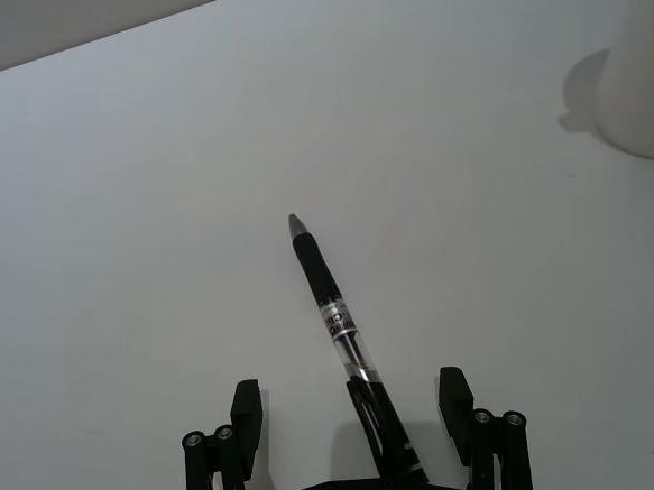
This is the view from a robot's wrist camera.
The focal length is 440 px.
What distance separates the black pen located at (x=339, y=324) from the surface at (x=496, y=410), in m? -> About 0.071 metres.
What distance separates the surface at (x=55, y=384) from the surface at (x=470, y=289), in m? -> About 0.184 metres.
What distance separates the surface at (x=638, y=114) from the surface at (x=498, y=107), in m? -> About 0.069 metres.
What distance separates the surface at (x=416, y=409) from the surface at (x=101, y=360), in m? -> About 0.135 metres.
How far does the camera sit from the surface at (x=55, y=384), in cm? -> That's 18.7 centimetres.
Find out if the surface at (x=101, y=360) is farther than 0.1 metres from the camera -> Yes.
